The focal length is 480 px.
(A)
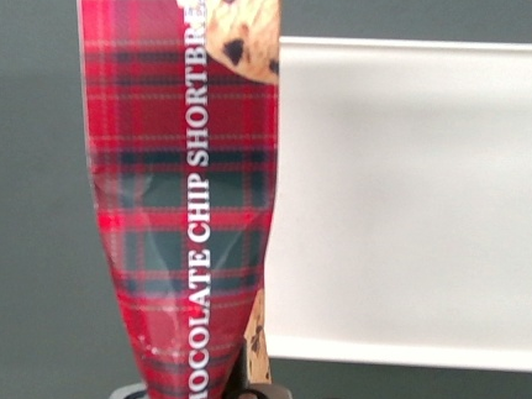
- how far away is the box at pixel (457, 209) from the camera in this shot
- Approximately 389 mm
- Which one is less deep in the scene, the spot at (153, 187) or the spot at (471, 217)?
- The spot at (153, 187)
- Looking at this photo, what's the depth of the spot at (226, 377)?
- Approximately 99 mm
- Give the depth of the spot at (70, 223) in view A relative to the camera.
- Approximately 371 mm
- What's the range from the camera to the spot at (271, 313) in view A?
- Approximately 422 mm
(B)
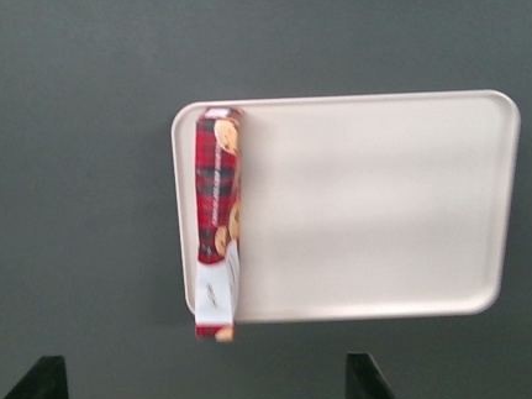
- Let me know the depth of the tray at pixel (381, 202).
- Approximately 543 mm
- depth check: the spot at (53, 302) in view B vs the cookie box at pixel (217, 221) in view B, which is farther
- The spot at (53, 302) in view B
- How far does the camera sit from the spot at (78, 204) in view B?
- Approximately 519 mm
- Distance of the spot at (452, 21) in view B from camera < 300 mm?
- Nope
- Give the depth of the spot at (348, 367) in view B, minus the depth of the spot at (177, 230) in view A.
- 48 mm
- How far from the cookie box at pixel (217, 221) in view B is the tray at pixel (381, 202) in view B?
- Approximately 202 mm
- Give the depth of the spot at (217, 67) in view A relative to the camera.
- Approximately 90 mm
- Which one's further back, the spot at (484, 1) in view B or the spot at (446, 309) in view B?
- The spot at (446, 309) in view B
